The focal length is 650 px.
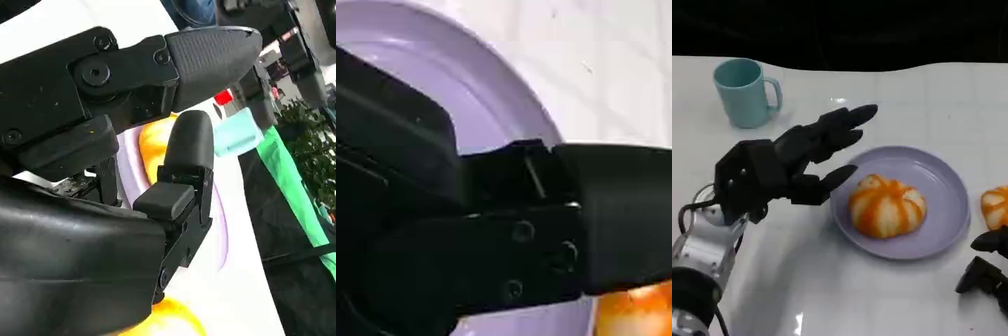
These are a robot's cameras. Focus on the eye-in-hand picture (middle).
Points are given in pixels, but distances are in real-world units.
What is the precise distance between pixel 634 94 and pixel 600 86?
0.046m

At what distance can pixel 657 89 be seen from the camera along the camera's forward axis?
53.6cm

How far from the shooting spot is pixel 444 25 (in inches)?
12.86

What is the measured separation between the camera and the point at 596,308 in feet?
1.176

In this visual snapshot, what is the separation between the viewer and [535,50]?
16.92 inches

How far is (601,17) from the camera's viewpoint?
513mm

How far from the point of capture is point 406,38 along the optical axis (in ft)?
1.055

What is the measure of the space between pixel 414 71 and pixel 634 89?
23.6 cm

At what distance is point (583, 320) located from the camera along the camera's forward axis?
1.080 feet

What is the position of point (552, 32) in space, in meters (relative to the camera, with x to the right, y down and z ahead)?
(0.034, -0.096, 0.452)

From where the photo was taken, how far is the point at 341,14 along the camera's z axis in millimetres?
289

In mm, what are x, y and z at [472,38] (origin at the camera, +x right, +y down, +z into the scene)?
(-16, -67, 336)

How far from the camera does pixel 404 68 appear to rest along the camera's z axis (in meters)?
0.322

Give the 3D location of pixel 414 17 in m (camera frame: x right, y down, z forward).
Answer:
(-0.043, -0.074, 0.316)

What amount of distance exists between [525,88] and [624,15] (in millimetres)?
232
